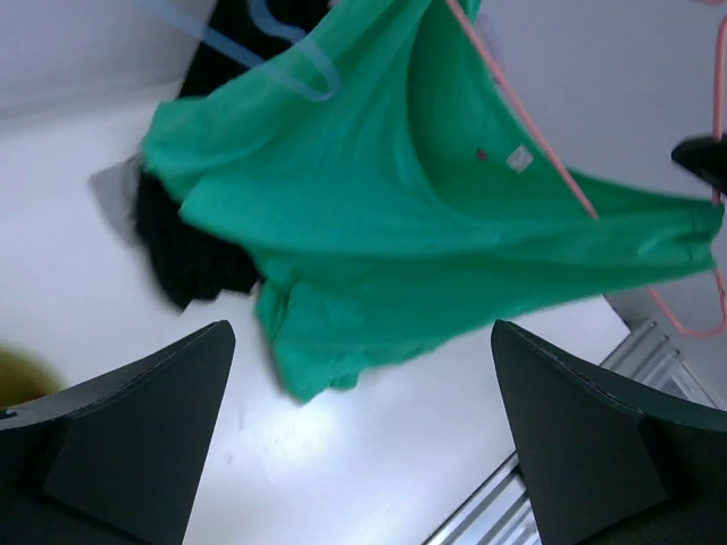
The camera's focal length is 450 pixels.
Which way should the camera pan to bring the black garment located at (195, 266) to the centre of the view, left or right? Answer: Left
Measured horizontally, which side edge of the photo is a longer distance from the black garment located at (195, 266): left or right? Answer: Right
